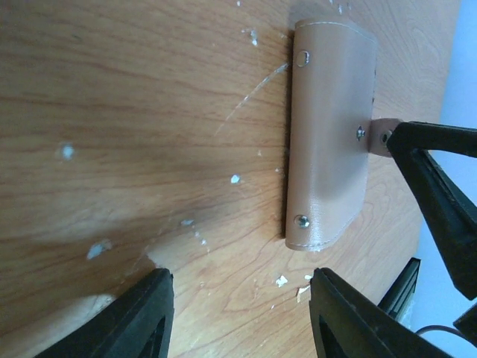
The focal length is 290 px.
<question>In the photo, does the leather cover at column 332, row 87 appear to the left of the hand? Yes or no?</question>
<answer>no</answer>
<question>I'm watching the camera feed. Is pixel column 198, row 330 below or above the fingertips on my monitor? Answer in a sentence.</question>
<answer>In the picture, pixel column 198, row 330 is below the fingertips.</answer>
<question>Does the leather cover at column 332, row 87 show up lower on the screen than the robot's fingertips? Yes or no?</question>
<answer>No.</answer>
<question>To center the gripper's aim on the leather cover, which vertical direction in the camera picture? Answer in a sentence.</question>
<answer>The answer is up.</answer>
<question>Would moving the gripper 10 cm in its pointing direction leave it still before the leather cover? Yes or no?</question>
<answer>no</answer>
